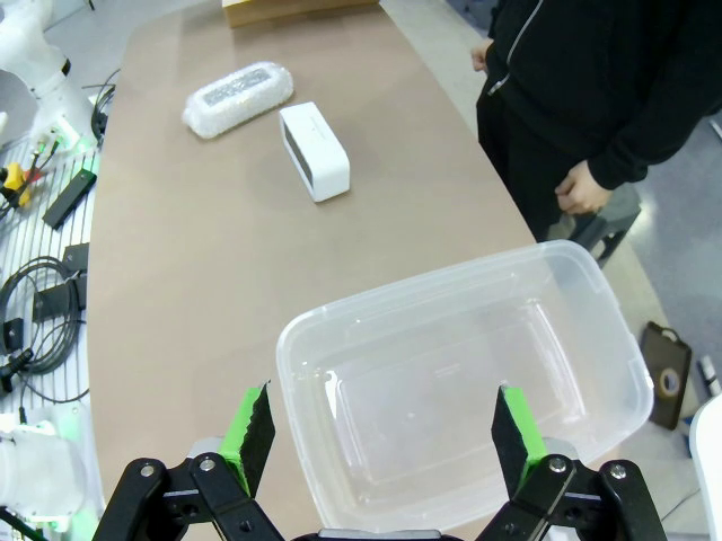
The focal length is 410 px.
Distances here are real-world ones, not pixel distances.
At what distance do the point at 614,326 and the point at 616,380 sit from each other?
0.194ft

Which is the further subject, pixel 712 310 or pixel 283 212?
pixel 712 310

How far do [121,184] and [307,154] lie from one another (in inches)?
12.49

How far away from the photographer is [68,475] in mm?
454

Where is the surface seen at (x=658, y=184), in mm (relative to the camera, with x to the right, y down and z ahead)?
(1621, -526, 1778)

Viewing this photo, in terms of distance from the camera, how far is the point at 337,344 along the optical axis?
40.6cm

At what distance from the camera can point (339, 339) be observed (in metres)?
0.401

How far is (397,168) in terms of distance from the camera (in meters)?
0.552

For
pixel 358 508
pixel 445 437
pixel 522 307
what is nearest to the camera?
pixel 358 508

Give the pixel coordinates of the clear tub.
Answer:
(452, 373)

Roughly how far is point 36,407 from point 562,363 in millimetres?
809

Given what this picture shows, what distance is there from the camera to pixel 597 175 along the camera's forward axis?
0.586 m

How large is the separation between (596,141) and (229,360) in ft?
2.052

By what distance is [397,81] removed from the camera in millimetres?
639

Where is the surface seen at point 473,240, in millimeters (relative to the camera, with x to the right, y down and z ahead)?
(141, -51, 502)

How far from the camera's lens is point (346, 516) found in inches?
12.97

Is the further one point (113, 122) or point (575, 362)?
point (113, 122)

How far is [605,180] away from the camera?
22.91 inches
